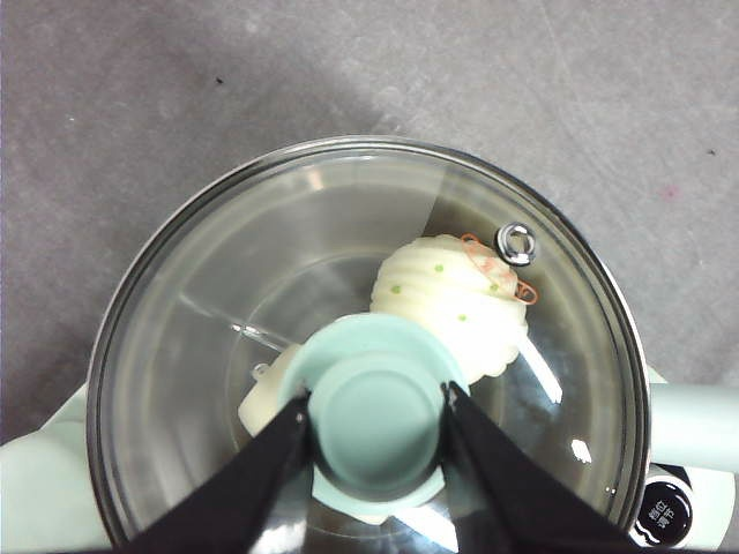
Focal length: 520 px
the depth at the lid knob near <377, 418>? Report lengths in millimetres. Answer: ~100 mm.
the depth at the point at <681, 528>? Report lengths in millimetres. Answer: ~218 mm.
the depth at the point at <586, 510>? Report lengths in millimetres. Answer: ~74 mm.
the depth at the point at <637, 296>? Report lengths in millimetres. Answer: ~304 mm.
